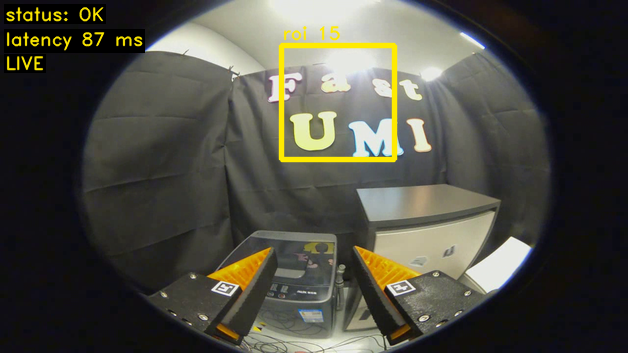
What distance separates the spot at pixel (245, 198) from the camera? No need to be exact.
0.78 m
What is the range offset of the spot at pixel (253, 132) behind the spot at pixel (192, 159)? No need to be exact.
0.18 m
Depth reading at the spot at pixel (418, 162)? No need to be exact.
0.84 m
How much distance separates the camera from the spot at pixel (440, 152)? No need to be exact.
0.84 m
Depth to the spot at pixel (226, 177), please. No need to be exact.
0.79 m
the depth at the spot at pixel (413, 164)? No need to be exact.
0.84 m
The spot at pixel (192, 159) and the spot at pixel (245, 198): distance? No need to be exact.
0.39 m
